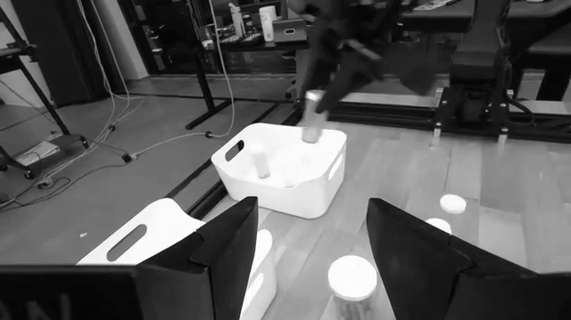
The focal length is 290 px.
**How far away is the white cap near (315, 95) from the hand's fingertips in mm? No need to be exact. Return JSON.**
{"result_mm": 253}

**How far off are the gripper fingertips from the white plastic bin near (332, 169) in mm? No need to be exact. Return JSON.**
{"result_mm": 330}

